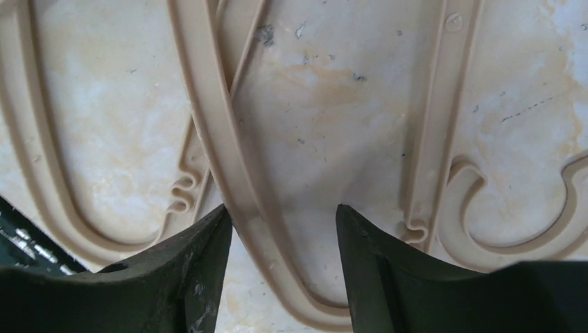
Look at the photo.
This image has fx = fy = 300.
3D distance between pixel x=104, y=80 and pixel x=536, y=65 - 0.186 metres.
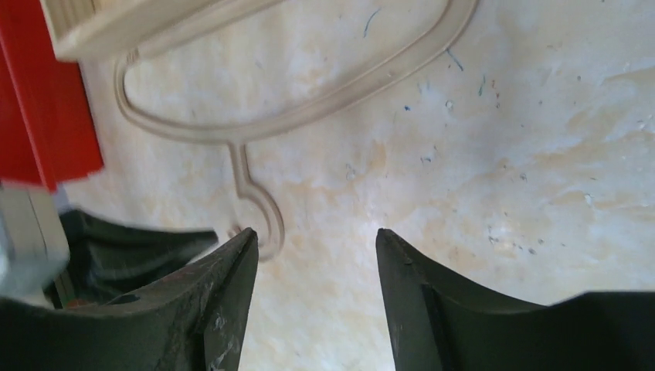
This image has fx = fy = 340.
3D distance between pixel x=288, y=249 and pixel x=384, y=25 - 0.197 metres.
